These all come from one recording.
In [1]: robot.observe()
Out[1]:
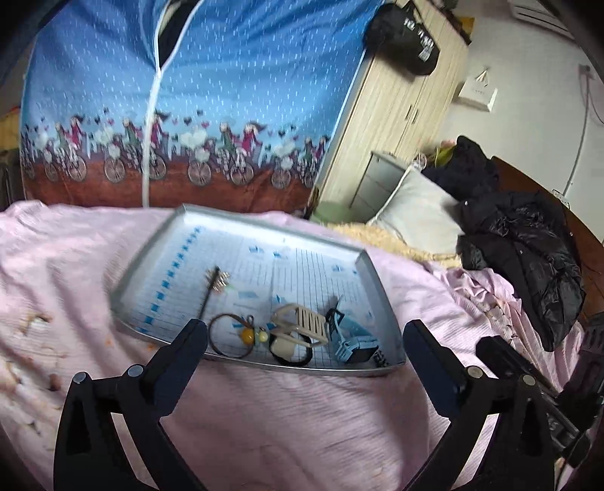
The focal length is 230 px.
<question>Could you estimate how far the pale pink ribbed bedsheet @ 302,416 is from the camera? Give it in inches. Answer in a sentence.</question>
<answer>The camera is separated from the pale pink ribbed bedsheet @ 302,416 by 7.6 in.</answer>
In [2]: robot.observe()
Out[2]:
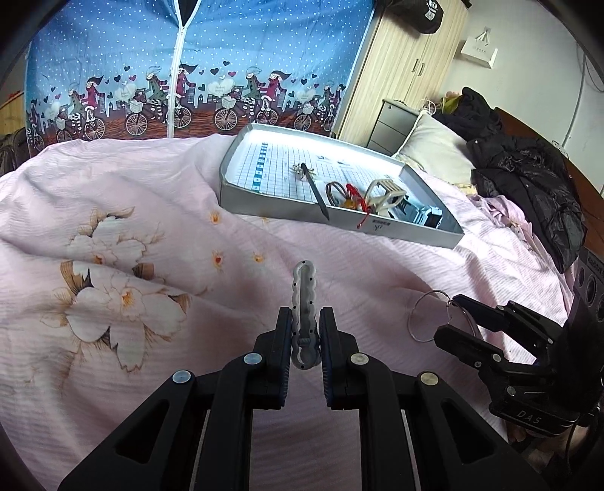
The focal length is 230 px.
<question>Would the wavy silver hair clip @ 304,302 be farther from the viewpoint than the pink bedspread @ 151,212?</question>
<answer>no</answer>
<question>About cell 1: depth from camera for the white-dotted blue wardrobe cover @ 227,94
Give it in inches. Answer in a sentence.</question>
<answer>From where the picture was taken, the white-dotted blue wardrobe cover @ 227,94 is about 25.2 in away.</answer>
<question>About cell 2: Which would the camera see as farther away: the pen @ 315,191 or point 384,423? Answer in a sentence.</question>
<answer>As for the pen @ 315,191 and point 384,423, the farther away is the pen @ 315,191.</answer>
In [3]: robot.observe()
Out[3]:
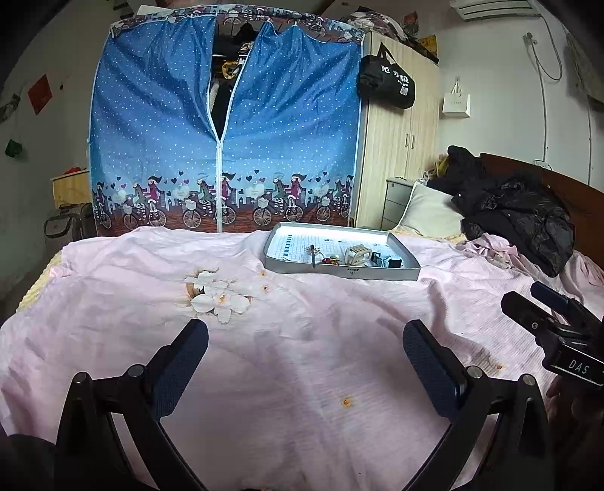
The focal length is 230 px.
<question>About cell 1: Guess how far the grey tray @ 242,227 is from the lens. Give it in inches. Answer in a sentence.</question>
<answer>The distance between the camera and the grey tray @ 242,227 comes out to 15.5 in.</answer>
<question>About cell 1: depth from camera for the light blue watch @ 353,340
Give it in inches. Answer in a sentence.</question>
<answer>The light blue watch @ 353,340 has a depth from the camera of 9.5 in.</answer>
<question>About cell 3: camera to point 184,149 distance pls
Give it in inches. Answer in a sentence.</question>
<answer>The image puts point 184,149 at a depth of 36.2 in.</answer>
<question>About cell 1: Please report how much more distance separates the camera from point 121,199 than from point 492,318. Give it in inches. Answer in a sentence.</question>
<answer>The extra depth of point 121,199 over point 492,318 is 12.4 in.</answer>
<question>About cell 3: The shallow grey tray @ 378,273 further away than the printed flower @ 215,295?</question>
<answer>yes</answer>
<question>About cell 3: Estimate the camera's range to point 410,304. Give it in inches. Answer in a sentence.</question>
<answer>The camera depth at point 410,304 is 15.8 in.</answer>
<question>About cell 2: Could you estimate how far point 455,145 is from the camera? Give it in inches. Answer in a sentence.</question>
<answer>From the lens, point 455,145 is about 27.6 in away.</answer>
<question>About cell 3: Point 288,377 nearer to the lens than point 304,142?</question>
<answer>yes</answer>
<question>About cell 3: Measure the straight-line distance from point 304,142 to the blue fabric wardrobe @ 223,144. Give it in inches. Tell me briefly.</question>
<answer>Straight-line distance, point 304,142 to the blue fabric wardrobe @ 223,144: 16.1 in.</answer>
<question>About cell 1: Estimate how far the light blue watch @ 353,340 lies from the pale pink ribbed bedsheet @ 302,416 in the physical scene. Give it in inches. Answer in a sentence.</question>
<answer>The vector from the pale pink ribbed bedsheet @ 302,416 to the light blue watch @ 353,340 has a length of 4.0 in.</answer>
